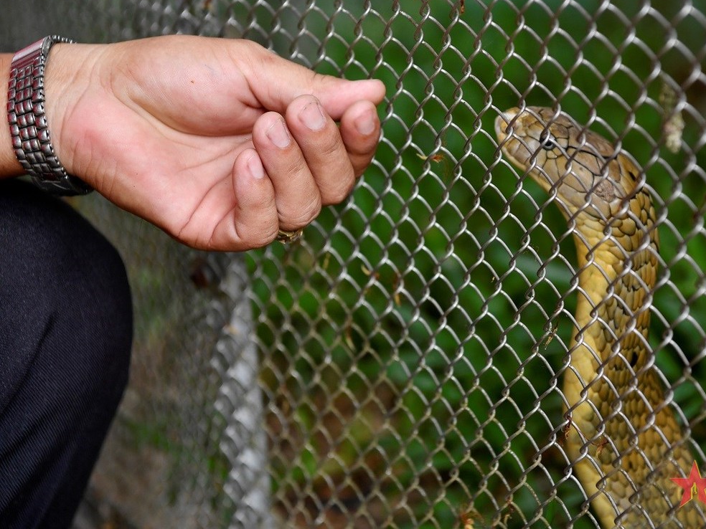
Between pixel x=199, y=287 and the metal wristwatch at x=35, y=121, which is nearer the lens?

metal wristwatch at x=35, y=121

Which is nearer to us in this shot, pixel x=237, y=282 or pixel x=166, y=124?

pixel x=166, y=124

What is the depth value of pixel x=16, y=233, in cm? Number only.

53.2

